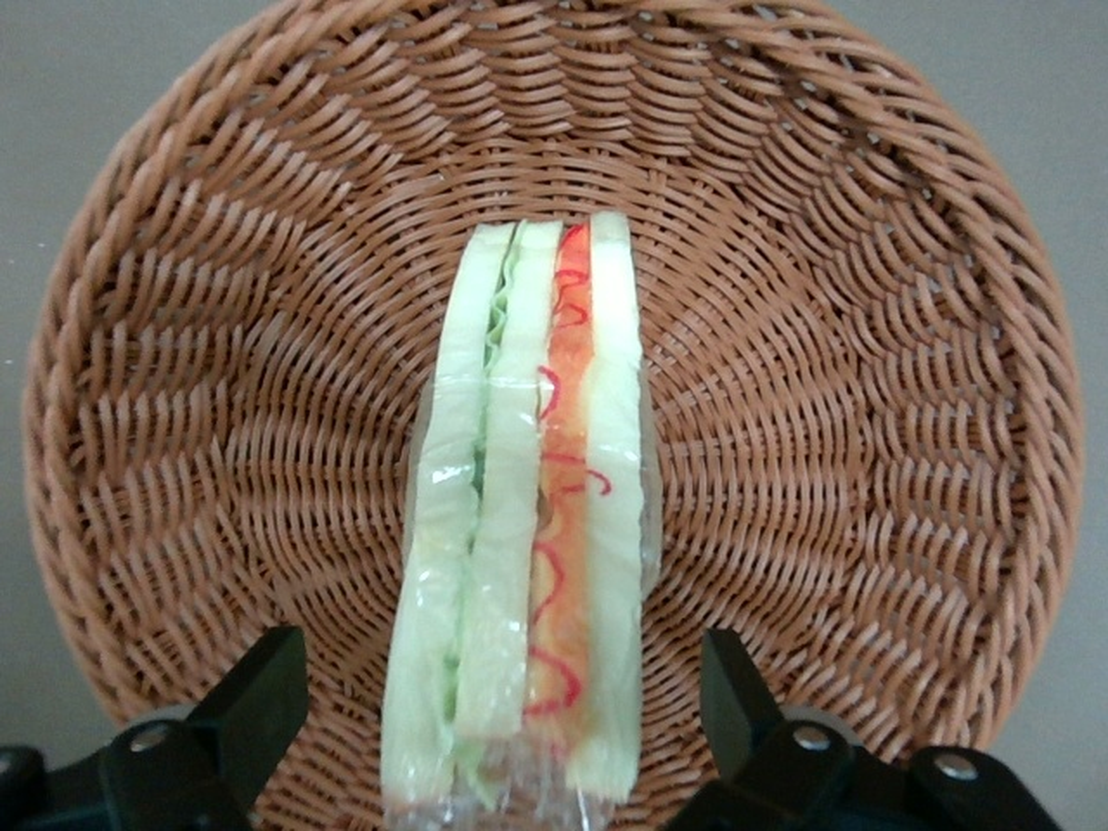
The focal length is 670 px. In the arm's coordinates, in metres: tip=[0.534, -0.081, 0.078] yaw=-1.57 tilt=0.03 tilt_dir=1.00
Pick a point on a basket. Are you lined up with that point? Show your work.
Basket: pixel (866, 347)
Spot straight below the gripper: (509, 639)
Gap right in the image ≈ 0.111 m
Gap up in the image ≈ 0.067 m
Image right, in the arm's axes = (cos(yaw), sin(yaw)) = (cos(-1.57), sin(-1.57)) = (0.001, -1.000)
Image up, in the arm's axes = (-sin(yaw), cos(yaw)) = (1.000, 0.001)
Move = gap right · image right + gap up · image up = 0.111 · (0.001, -1.000) + 0.067 · (1.000, 0.001) = (0.067, -0.111) m
New position = tip + move = (0.534, -0.081) + (0.067, -0.111) = (0.601, -0.192) m
Distance to move = √(0.067² + (-0.111)²) = 0.130 m
Lined up (within 0.02 m)? 0.130 ≥ 0.02, so no
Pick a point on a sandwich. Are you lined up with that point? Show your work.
Sandwich: pixel (520, 520)
Spot straight below the gripper: (509, 639)
Gap right in the image ≈ 0.005 m
Gap up in the image ≈ 0.036 m
Image right, in the arm's axes = (cos(yaw), sin(yaw)) = (cos(-1.57), sin(-1.57)) = (0.001, -1.000)
Image up, in the arm's axes = (-sin(yaw), cos(yaw)) = (1.000, 0.001)
Move = gap right · image right + gap up · image up = 0.005 · (0.001, -1.000) + 0.036 · (1.000, 0.001) = (0.036, -0.005) m
New position = tip + move = (0.534, -0.081) + (0.036, -0.005) = (0.570, -0.086) m
Distance to move = √(0.036² + (-0.005)²) = 0.036 m
Lined up (within 0.02 m)? 0.036 ≥ 0.02, so no
